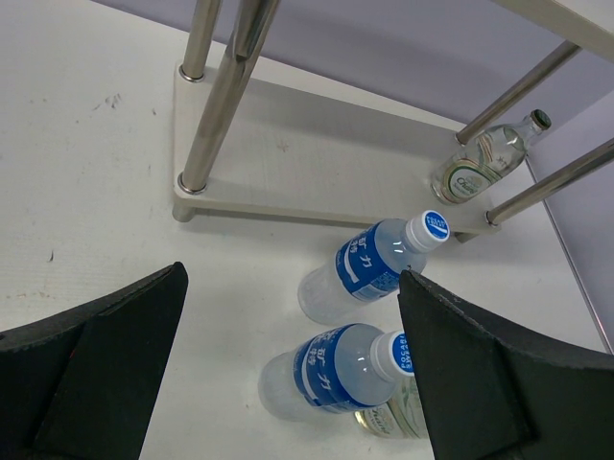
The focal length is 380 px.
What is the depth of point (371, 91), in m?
0.734
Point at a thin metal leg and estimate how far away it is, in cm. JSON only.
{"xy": [521, 88], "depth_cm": 55.0}
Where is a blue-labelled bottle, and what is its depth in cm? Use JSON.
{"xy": [348, 369], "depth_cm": 26.1}
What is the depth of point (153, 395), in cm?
12.1
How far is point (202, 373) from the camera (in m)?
0.373
